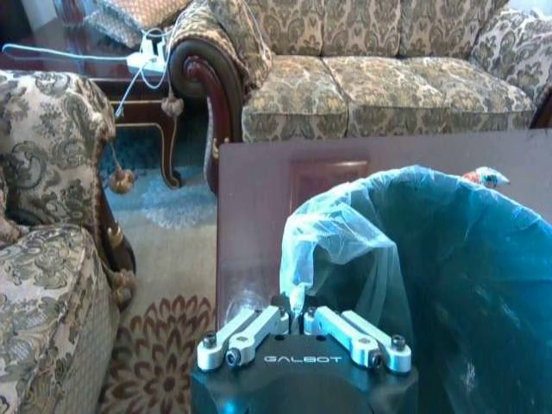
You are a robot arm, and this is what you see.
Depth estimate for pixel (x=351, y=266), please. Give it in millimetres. 213 millimetres
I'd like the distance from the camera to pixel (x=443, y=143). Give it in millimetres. 1038 millimetres
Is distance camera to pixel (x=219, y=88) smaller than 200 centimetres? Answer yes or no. Yes
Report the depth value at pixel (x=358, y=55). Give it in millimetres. 1801 millimetres
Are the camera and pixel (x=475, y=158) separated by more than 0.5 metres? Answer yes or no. Yes
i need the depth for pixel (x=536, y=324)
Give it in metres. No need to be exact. 0.21 metres
